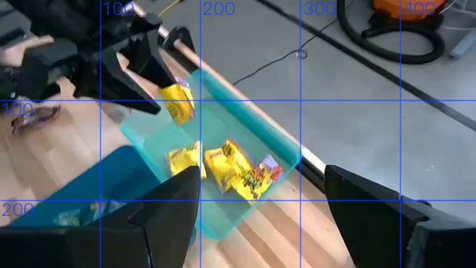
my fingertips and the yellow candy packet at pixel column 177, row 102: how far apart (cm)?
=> 21.3
